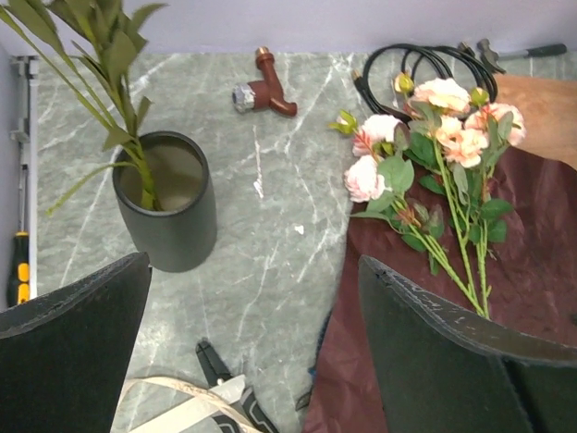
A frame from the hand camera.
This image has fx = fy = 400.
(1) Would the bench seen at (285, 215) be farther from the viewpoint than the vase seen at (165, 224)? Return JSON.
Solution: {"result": true}
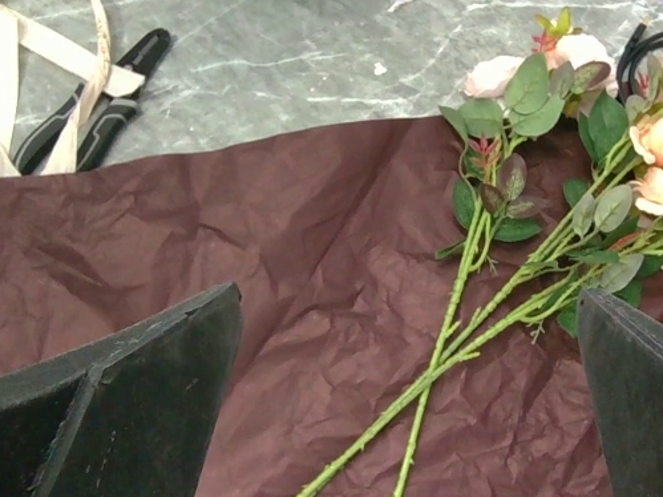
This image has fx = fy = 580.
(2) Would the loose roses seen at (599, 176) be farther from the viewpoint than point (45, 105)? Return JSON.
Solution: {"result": false}
